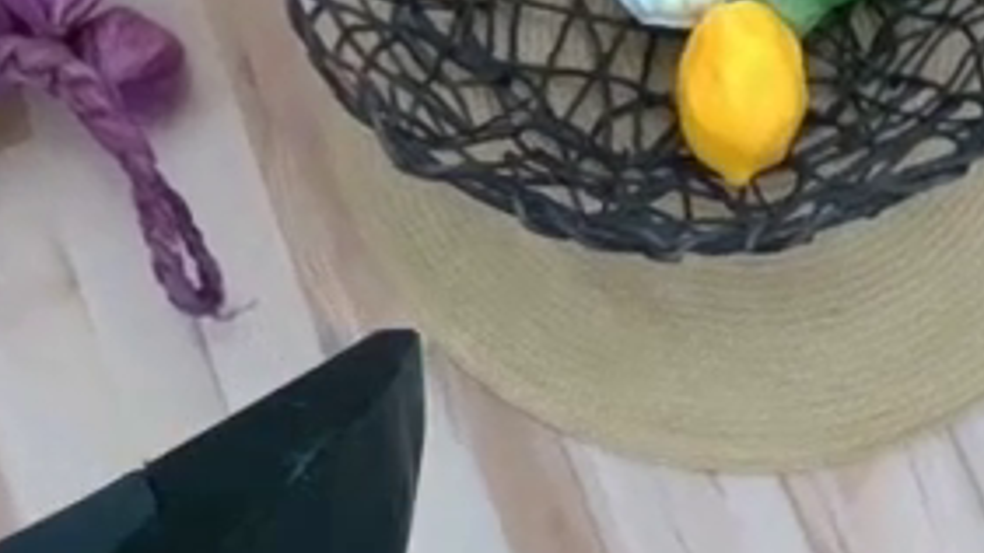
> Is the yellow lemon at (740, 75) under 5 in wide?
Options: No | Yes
Yes
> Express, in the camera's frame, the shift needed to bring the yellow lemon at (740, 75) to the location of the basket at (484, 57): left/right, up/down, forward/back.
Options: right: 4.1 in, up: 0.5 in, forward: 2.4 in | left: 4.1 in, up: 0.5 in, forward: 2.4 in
left: 4.1 in, up: 0.5 in, forward: 2.4 in
